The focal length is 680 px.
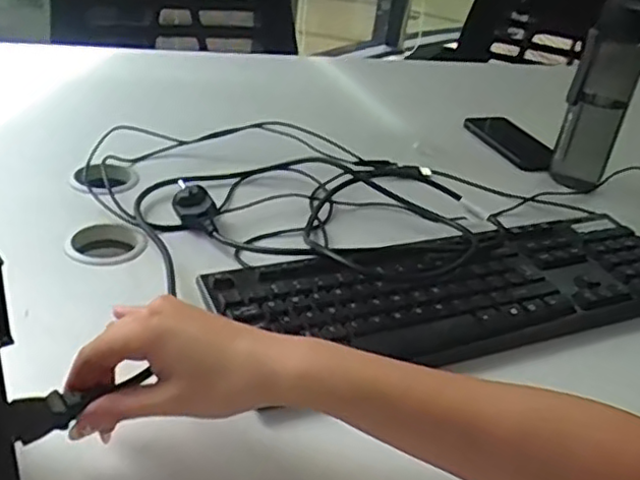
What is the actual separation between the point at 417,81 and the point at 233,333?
3.253ft

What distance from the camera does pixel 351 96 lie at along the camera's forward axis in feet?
3.32

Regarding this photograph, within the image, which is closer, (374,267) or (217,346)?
(217,346)

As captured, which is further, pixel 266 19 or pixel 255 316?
pixel 266 19

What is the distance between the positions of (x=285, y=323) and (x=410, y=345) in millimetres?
95

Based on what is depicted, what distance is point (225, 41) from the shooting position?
51.64 inches

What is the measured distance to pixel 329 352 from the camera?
14.82 inches

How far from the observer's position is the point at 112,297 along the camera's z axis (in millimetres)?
557

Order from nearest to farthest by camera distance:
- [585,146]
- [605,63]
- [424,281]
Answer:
1. [424,281]
2. [605,63]
3. [585,146]

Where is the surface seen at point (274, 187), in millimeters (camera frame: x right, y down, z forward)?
(-49, -57, 733)

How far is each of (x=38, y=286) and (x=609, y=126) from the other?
2.149 feet

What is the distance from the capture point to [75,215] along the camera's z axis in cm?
62.9

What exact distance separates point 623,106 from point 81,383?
672mm

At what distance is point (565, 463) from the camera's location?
36.1 centimetres

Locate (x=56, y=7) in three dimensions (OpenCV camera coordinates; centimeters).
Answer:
(-45.7, -40.3, 118.3)

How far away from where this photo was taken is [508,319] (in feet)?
1.75

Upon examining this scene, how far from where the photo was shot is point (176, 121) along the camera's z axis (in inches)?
41.35

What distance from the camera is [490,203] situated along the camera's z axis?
788mm

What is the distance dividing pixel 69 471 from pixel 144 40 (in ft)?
3.41

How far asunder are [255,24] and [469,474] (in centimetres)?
106.3

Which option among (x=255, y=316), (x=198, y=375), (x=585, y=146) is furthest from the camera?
(x=585, y=146)

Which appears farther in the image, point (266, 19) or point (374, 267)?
point (266, 19)

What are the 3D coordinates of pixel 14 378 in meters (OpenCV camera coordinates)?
(-0.214, 0.097, 0.478)
